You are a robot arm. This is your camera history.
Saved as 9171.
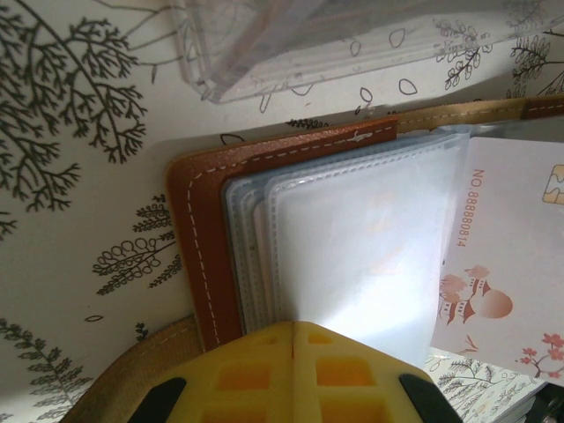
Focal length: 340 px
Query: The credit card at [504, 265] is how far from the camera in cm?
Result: 10.0 cm.
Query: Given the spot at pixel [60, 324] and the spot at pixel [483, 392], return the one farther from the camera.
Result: The spot at pixel [483, 392].
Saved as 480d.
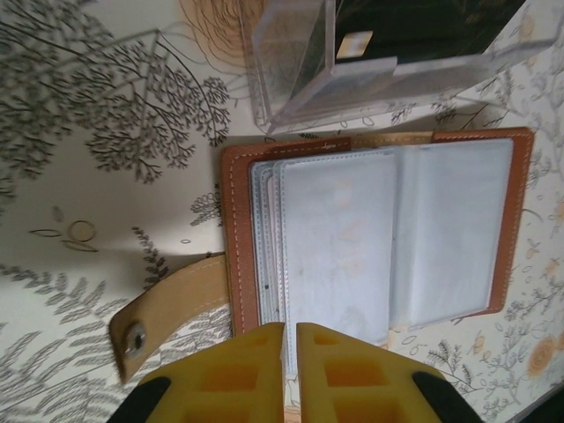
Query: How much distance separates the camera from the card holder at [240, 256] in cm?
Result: 13.3 cm.
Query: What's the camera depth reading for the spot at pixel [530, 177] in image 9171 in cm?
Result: 8.8 cm.
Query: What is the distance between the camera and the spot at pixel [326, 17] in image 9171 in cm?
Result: 7.0 cm.
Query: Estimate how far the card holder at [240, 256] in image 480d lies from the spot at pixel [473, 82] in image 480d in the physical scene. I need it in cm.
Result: 12.7 cm.
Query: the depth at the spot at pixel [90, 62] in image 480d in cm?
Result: 10.0 cm.
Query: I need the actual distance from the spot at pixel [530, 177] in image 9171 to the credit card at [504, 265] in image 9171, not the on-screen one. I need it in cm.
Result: 2.7 cm.
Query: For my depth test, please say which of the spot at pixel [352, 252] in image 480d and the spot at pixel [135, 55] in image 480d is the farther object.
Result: The spot at pixel [352, 252] in image 480d.
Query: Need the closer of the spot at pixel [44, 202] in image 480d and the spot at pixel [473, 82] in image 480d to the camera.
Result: The spot at pixel [44, 202] in image 480d.
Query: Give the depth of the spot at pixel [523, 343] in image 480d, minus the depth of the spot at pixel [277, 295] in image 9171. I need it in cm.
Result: 19.2 cm.
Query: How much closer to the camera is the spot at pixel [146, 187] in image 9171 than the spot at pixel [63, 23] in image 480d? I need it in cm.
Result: 2.7 cm.
